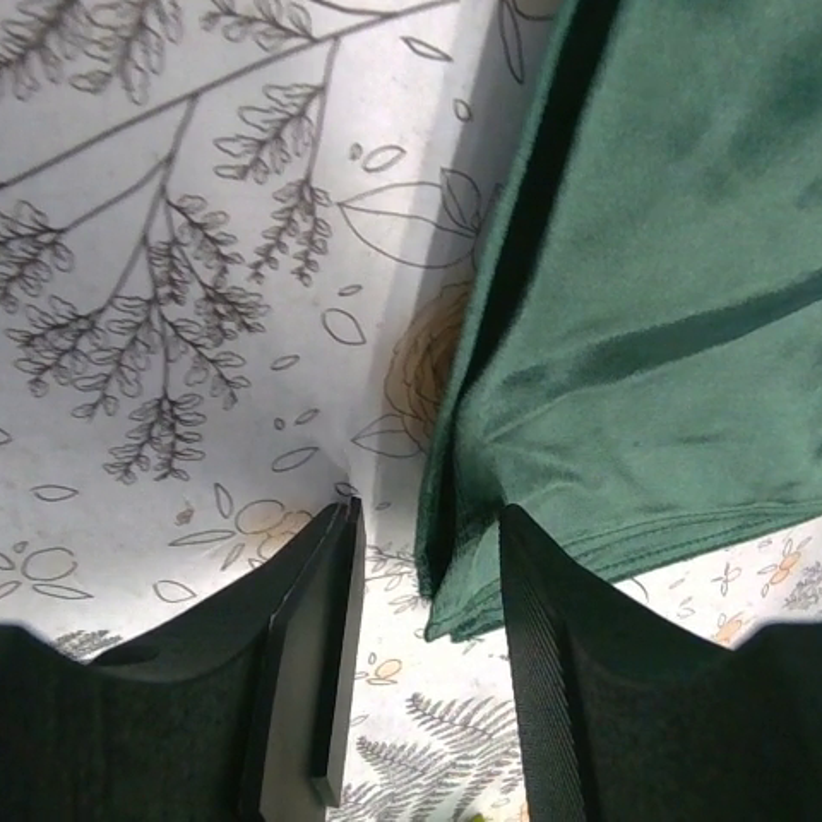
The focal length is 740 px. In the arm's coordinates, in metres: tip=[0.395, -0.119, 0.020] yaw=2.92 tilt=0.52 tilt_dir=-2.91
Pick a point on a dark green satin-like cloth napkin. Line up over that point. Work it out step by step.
Dark green satin-like cloth napkin: at (819, 273)
Where the gripper would land: (422, 506)
Error right in the picture ≈ 0.102 m
Error up in the picture ≈ 0.030 m
Picture right, in the arm's axes = (cos(yaw), sin(yaw)) = (cos(2.92), sin(2.92)) = (-0.976, 0.220)
Picture up, in the arm's axes = (-sin(yaw), cos(yaw)) = (-0.220, -0.976)
Move = error right * picture right + error up * picture up = 0.102 * (-0.976, 0.220) + 0.030 * (-0.220, -0.976) = (-0.106, -0.007) m
New position = tip + move = (0.395, -0.119) + (-0.106, -0.007) = (0.289, -0.126) m
Length of the move = sqrt((-0.106)^2 + (-0.007)^2) = 0.106 m
Lined up to begin with (within 0.02 m)? 0.106 >= 0.02, so no
